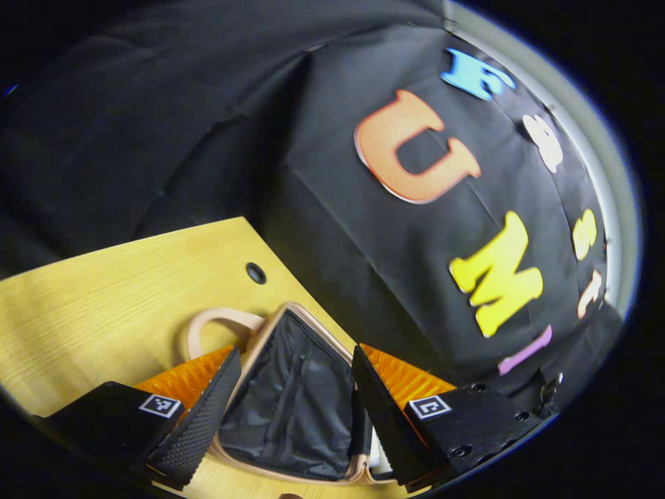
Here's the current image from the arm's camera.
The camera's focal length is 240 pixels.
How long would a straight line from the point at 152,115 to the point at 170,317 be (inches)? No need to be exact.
15 in.

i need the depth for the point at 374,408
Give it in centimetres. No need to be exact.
8 cm.

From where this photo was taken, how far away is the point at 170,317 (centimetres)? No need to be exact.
18 cm.

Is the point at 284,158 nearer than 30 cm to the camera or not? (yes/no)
No.

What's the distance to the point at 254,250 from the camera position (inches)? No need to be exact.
17 in.

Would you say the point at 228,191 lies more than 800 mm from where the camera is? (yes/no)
No.

